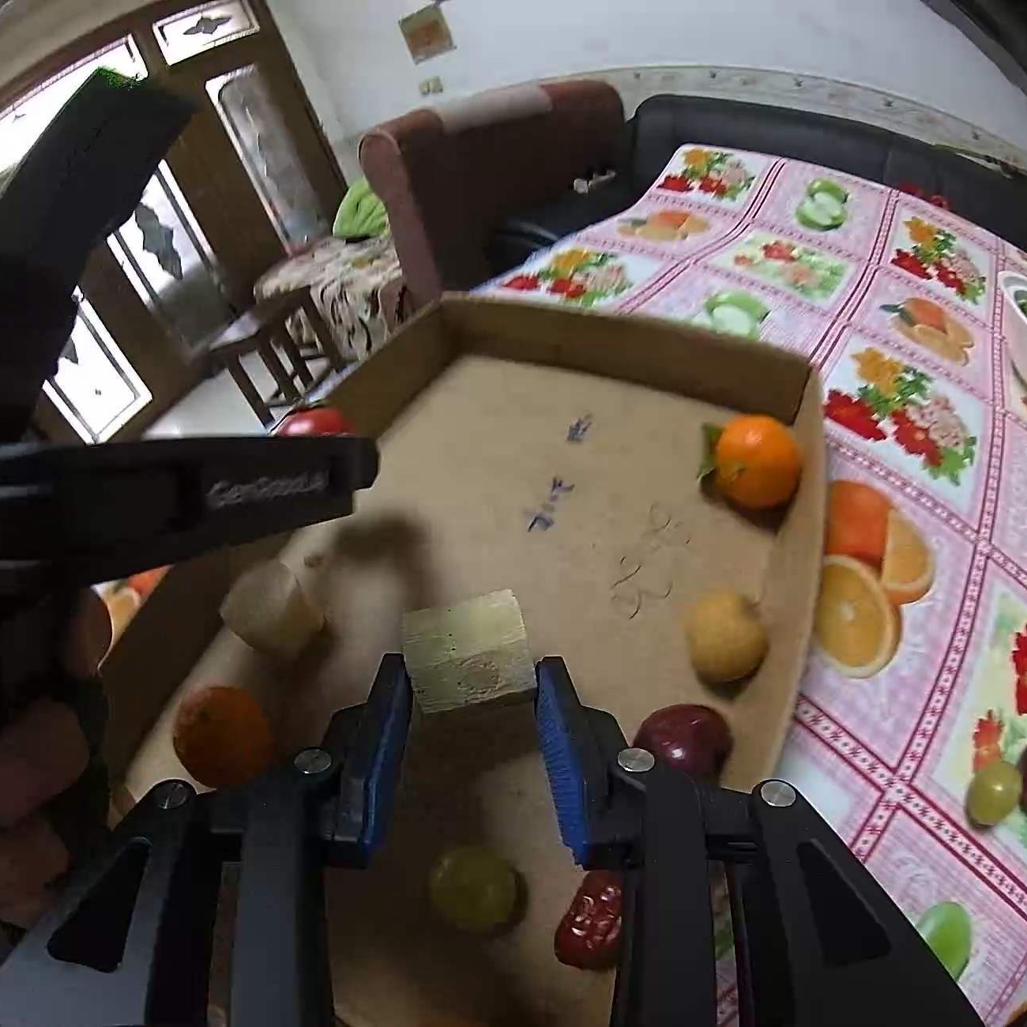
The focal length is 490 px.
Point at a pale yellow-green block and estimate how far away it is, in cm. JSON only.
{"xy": [466, 655], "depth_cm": 11.5}
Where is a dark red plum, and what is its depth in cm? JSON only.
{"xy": [682, 739], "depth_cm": 10.6}
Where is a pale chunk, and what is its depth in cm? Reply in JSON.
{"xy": [271, 608], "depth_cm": 15.6}
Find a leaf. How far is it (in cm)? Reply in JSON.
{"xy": [709, 450], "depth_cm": 16.2}
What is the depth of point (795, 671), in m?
0.096
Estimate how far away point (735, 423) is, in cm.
15.6
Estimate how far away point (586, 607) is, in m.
0.158
